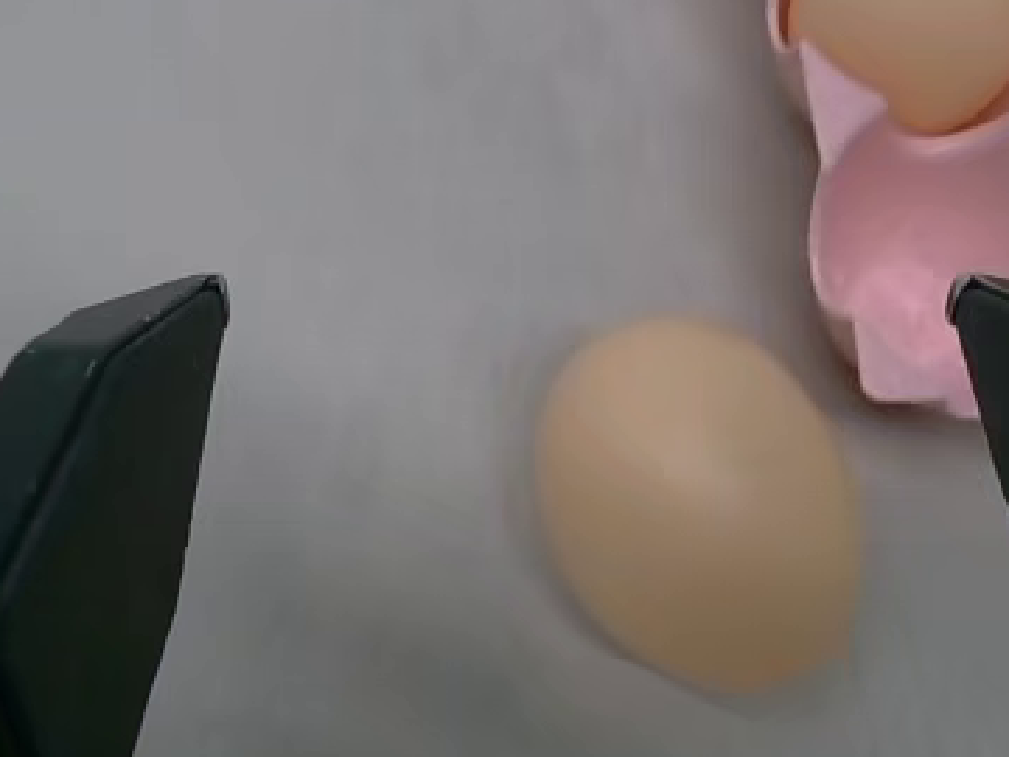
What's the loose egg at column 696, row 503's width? Approximately 4.4 cm.
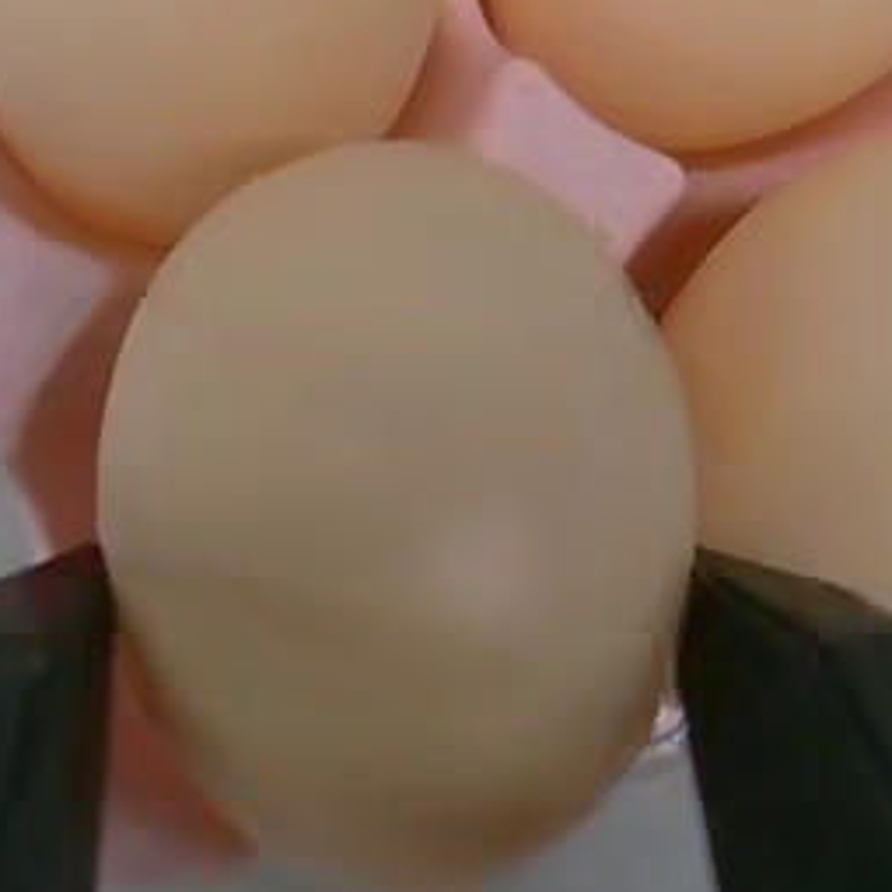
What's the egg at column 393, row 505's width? Approximately 4.0 cm.
